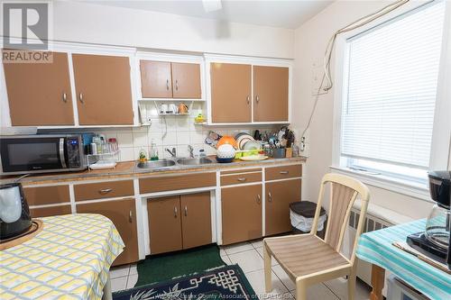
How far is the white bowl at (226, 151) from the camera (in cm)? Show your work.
Edge pixels: (216, 151), (236, 151)
Physical size ≈ 21.6 cm
Size in pixels = 236 - 216 = 20 px
Focal length ≈ 200 px
Depth = focal length × physical size / size in pixels = 200 × 21.6 / 20 = 216.0 cm
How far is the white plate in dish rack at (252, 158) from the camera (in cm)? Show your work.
Edge pixels: (239, 159), (268, 156)
Physical size ≈ 32.8 cm
Size in pixels = √((268 - 239)² + (159 - 156)²) = 29 px
Depth = focal length × physical size / size in pixels = 200 × 32.8 / 29 = 226.2 cm
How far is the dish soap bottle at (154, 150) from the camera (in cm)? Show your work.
Edge pixels: (152, 139), (154, 160)
Physical size ≈ 24.3 cm
Size in pixels = √((154 - 152)² + (160 - 139)²) = 21 px
Depth = focal length × physical size / size in pixels = 200 × 24.3 / 21 = 231.4 cm
